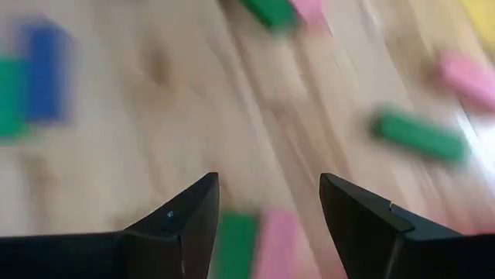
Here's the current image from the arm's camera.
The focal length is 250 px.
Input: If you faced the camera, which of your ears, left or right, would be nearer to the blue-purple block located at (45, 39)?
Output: right
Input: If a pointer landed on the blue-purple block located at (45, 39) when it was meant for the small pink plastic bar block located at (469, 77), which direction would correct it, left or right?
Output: right
